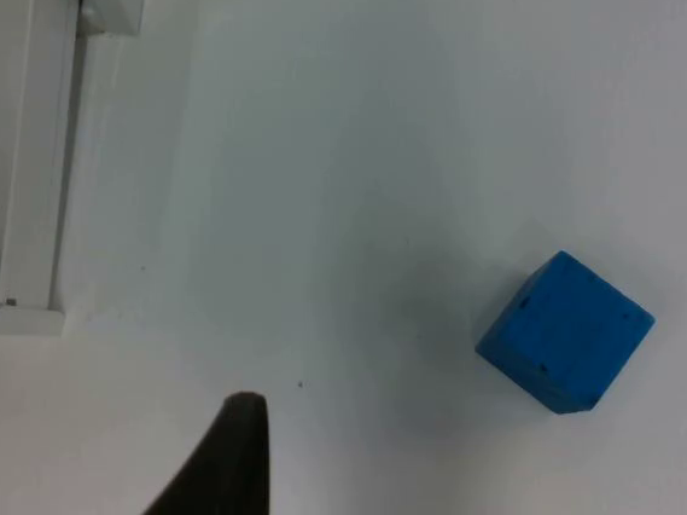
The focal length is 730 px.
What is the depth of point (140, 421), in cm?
35.6
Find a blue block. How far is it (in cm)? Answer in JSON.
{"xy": [566, 329], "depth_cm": 30.9}
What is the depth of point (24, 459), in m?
0.354
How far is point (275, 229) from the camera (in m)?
0.381
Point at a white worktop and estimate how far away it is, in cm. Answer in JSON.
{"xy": [337, 152], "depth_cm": 39.1}
